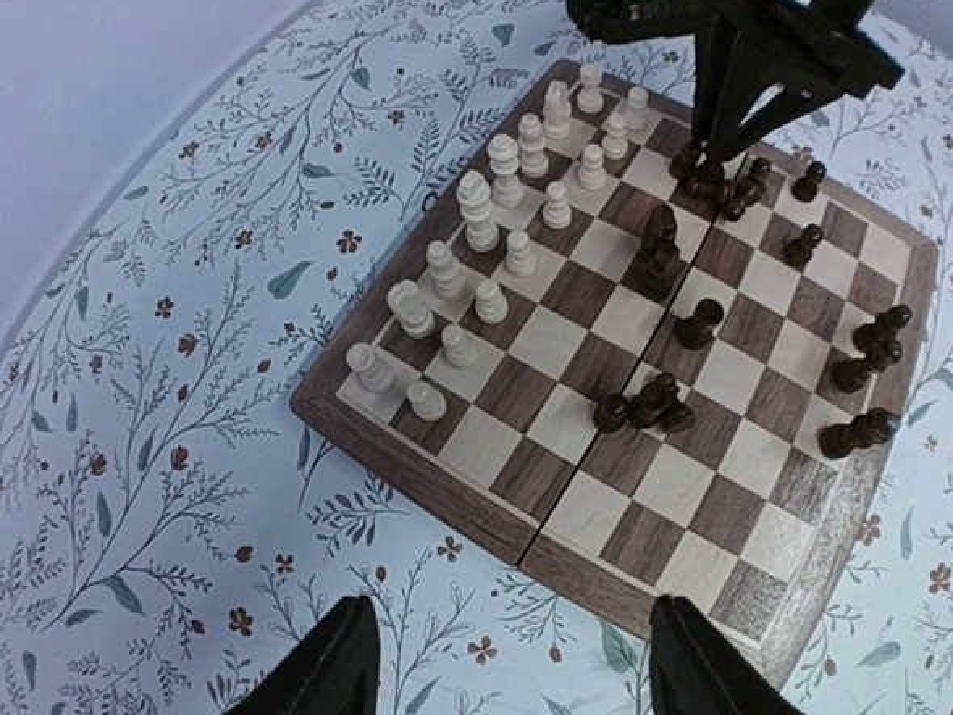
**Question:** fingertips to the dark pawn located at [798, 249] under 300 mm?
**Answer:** Yes.

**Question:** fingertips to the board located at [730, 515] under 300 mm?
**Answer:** Yes.

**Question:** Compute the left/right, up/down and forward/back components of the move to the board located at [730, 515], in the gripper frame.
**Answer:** 101 mm right, 85 mm down, 116 mm forward.

